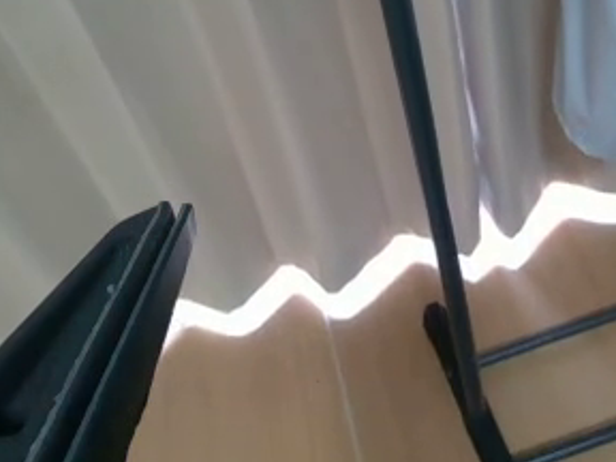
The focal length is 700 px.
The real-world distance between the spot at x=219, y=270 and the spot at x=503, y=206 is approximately 0.414 m.
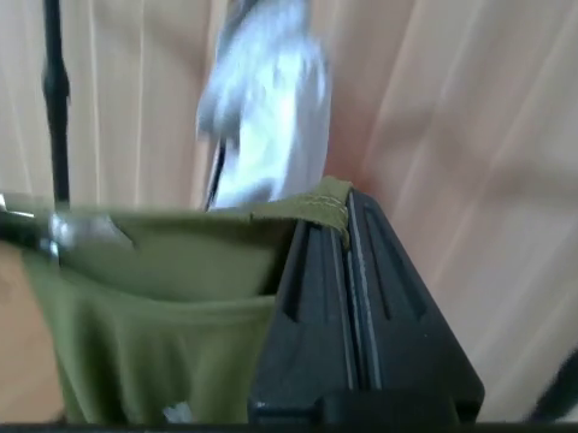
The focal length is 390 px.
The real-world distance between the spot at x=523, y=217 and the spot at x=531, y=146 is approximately 0.105 m.
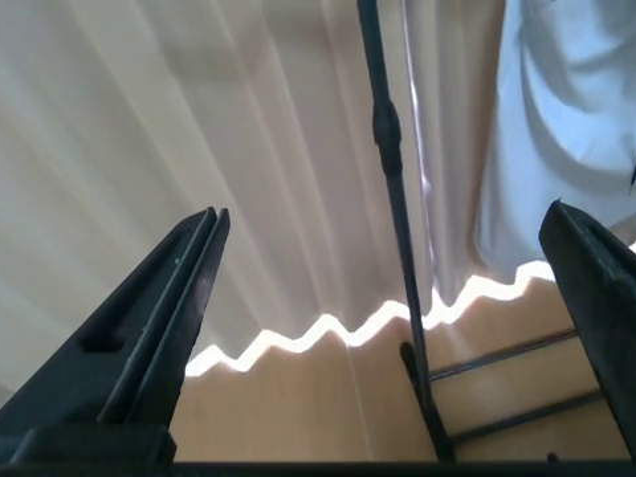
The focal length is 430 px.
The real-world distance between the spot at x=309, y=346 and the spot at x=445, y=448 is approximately 0.461 m.
